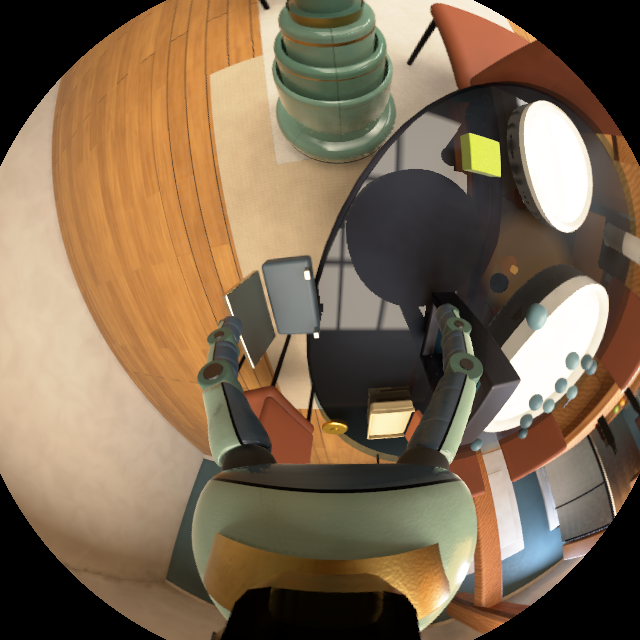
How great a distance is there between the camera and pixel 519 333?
28.7 centimetres

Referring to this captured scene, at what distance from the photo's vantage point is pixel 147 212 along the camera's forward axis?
928 millimetres

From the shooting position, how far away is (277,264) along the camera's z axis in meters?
0.272

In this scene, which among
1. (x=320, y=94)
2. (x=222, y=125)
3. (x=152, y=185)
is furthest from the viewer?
(x=152, y=185)

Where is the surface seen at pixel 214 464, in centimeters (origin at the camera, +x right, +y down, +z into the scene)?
(-210.8, 288.7, 322.8)

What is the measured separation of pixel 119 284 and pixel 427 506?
7.086 ft

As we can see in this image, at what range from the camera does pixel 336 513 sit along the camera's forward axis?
0.067 feet

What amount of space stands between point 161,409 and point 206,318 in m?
2.402

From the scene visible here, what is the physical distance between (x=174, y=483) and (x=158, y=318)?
3269mm

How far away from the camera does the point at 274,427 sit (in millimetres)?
824

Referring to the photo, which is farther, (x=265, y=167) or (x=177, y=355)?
(x=177, y=355)

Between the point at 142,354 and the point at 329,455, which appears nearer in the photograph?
the point at 142,354

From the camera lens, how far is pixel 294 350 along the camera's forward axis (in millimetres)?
1399

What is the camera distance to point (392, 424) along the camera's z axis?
0.463m

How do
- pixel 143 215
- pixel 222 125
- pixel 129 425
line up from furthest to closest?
pixel 129 425 > pixel 143 215 > pixel 222 125

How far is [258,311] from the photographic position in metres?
0.280

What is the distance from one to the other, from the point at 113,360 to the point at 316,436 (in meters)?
2.804

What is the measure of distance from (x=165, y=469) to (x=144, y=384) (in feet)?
5.426

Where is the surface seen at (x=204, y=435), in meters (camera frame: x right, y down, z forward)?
(-1.799, 1.799, 2.658)

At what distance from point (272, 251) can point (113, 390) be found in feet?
9.450

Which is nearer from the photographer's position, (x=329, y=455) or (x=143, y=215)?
(x=143, y=215)

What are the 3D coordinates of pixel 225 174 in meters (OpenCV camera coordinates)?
(-0.469, -0.721, 0.818)

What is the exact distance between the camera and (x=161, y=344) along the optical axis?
157.2 cm
